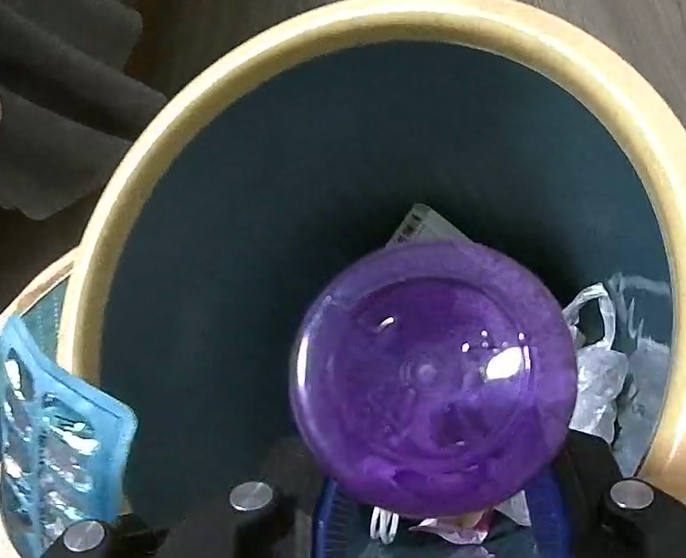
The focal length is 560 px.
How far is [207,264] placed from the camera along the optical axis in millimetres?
289

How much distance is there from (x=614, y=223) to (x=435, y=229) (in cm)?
13.7

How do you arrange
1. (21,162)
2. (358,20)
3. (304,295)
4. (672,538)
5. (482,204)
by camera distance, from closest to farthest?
(672,538), (358,20), (482,204), (304,295), (21,162)

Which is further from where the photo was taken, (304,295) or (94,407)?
(304,295)

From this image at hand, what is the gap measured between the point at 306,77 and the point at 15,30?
0.348m

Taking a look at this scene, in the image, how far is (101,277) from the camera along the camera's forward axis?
24.1 cm

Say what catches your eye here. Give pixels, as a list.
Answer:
- purple translucent plastic bottle (433, 362)

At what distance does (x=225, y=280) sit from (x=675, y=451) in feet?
0.785

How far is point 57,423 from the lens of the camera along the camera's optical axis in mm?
141

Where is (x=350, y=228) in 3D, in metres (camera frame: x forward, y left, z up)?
(0.342, -0.005, 0.030)

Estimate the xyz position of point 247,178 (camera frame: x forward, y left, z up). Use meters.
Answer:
(0.279, 0.049, 0.050)

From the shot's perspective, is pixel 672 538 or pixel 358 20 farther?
pixel 358 20

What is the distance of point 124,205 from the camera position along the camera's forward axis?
247mm

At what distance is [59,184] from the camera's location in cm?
51.0

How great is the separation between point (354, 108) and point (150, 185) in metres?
0.103

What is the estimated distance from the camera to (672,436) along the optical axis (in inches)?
4.67

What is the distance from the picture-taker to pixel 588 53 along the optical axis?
0.530ft

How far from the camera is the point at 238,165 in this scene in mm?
271
